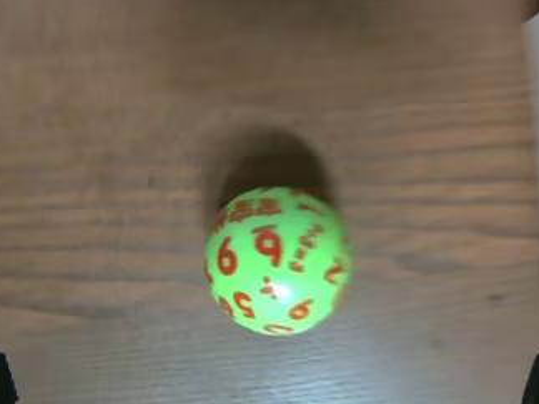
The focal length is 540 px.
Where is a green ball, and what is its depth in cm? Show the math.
Position in the image: (278, 253)
Edge pixels: (213, 229), (341, 293)
Apparent size = sqrt((341 - 213)^2 + (293 - 229)^2) = 143 px
Physical size: about 6.1 cm
Distance from the camera = focal length * physical size / apparent size = 540 * 6.1 / 143 = 23.0 cm
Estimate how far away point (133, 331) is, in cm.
28.4
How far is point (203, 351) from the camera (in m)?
0.283
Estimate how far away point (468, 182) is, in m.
0.281
